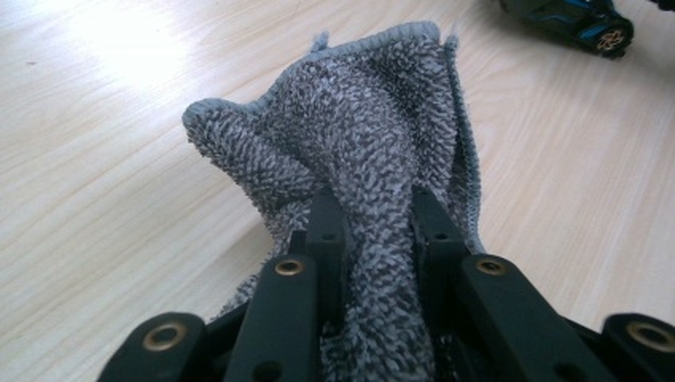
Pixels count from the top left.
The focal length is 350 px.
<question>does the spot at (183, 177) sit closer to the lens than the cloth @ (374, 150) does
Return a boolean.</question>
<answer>false</answer>
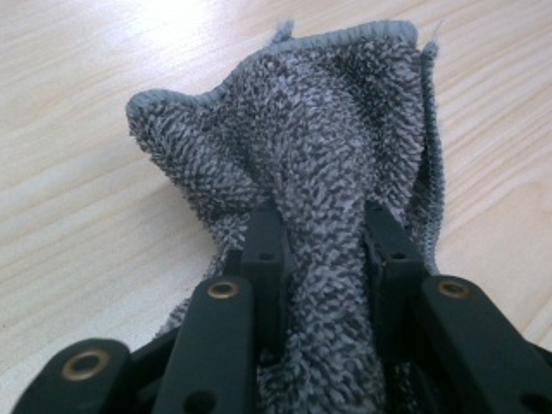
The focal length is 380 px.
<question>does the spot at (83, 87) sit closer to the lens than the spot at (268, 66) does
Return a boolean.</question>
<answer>false</answer>
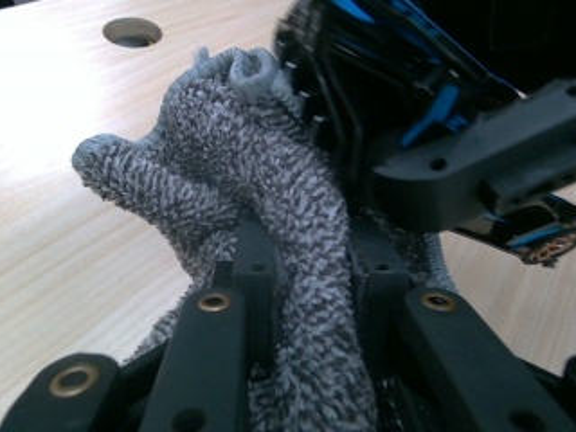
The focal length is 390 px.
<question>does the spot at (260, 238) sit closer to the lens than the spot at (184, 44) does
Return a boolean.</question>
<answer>true</answer>
